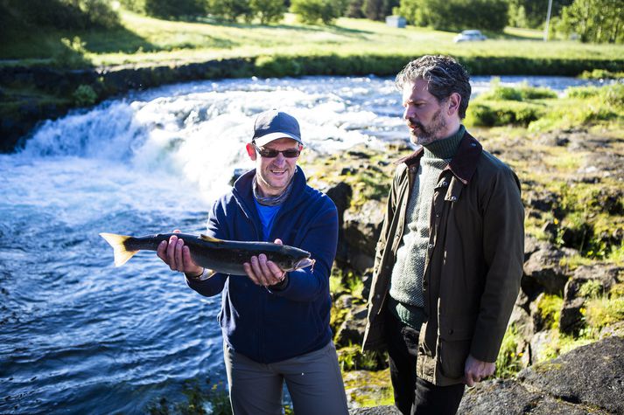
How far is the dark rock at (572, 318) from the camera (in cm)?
548.4
